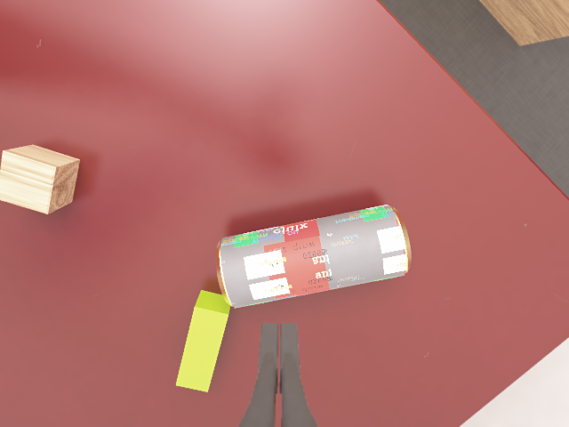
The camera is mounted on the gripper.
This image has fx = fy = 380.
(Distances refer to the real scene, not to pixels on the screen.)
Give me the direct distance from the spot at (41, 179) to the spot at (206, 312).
14.9 cm
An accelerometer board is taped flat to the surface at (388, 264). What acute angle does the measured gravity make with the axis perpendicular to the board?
13 deg
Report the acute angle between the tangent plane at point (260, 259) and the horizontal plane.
34 deg
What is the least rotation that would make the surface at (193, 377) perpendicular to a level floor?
90 deg
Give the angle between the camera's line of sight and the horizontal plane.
73 deg
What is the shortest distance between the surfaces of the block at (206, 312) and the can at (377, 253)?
1.2 cm
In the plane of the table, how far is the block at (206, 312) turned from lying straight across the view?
74 deg
